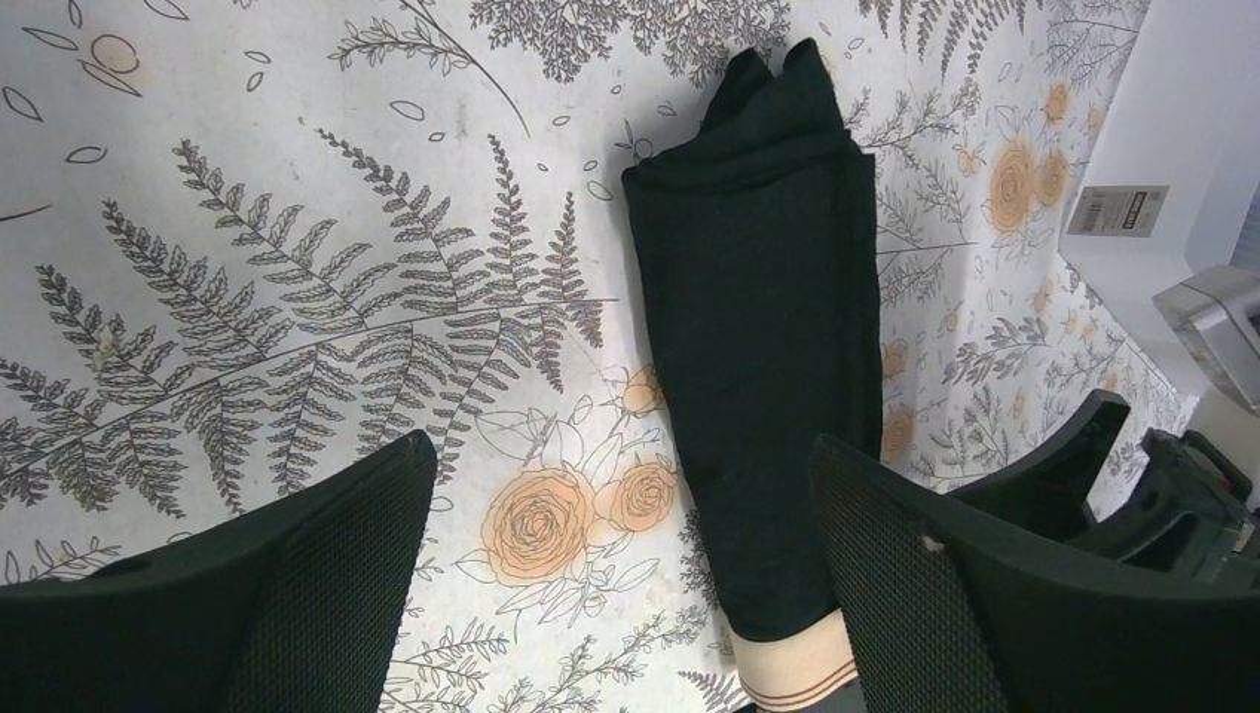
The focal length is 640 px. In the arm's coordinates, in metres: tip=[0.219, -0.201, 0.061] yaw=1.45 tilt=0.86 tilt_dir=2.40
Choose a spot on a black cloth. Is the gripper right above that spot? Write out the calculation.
Black cloth: pixel (749, 201)
Spot straight below the gripper: (523, 392)
Error right in the picture ≈ 0.067 m
Error up in the picture ≈ 0.057 m
Picture right, in the arm's axes = (cos(yaw), sin(yaw)) = (cos(1.45), sin(1.45)) = (0.121, 0.993)
Picture up, in the arm's axes = (-sin(yaw), cos(yaw)) = (-0.993, 0.121)
Move = error right × picture right + error up × picture up = 0.067 × (0.121, 0.993) + 0.057 × (-0.993, 0.121) = (-0.048, 0.073) m
New position = tip + move = (0.219, -0.201) + (-0.048, 0.073) = (0.171, -0.128) m
Length of the move = √((-0.048)² + 0.073²) = 0.087 m
Lined up (within 0.02 m)? 0.087 ≥ 0.02, so no
